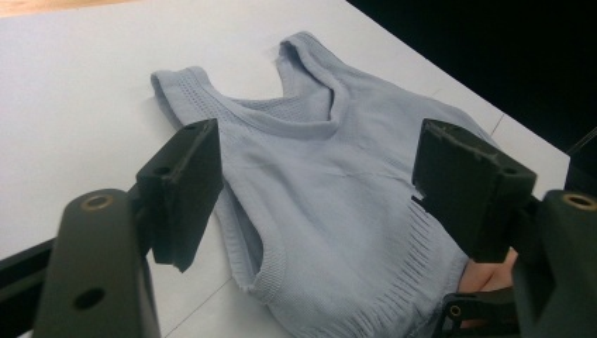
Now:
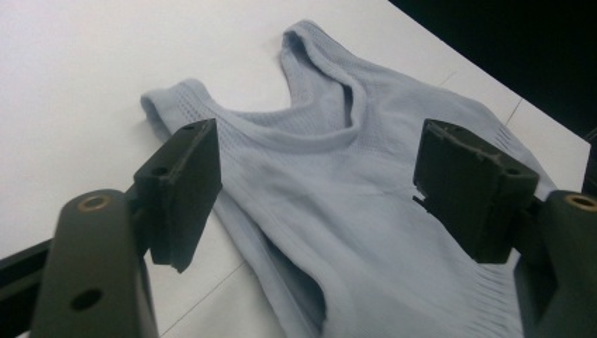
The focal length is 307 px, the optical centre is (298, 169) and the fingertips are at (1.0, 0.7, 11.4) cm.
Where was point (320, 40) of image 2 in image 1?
[314, 49]
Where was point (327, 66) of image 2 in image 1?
[318, 72]
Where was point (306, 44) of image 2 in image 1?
[300, 52]
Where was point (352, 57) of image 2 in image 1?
[342, 64]
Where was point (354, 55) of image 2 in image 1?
[344, 63]
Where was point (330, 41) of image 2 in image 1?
[323, 50]
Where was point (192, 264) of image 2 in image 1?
[193, 263]
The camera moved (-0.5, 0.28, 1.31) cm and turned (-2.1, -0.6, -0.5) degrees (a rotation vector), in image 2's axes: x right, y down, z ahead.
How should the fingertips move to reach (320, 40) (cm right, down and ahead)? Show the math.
Same point in image 1: (314, 49)
Lens distortion: small
Corrected for the turn = (314, 49) rotated by (2.1, 0.6, 0.5) degrees = (319, 36)
Parallax in y = 36 - 40 = -4 px, too small to triangulate
Depth by eye ~ 33.1 cm
Right of the camera = (x - centre x) * depth / focal length = (320 - 298) * 33.1 / 307 = 2.4 cm
Down from the camera = (y - centre y) * depth / focal length = (40 - 169) * 33.1 / 307 = -13.9 cm
Offset = (right, down, depth) - fingertips = (2.4, -13.9, 33.1) - (1.0, 0.7, 11.4) = (1.4, -14.6, 21.7) cm
Is that point where the fingertips would close? no
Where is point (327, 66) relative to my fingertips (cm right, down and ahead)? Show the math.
Same point in image 1: (318, 72)
Lens distortion: small
Corrected for the turn = (318, 72) rotated by (2.1, 0.6, 0.5) degrees = (322, 60)
Parallax in y = 60 - 66 = -6 px, too small to triangulate
Depth by eye ~ 31.4 cm
Right of the camera = (x - centre x) * depth / focal length = (327 - 298) * 31.4 / 307 = 3.0 cm
Down from the camera = (y - centre y) * depth / focal length = (66 - 169) * 31.4 / 307 = -10.5 cm
Offset = (right, down, depth) - fingertips = (3.0, -10.5, 31.4) - (1.0, 0.7, 11.4) = (2.0, -11.2, 20.0) cm
Is that point where the fingertips would close? no
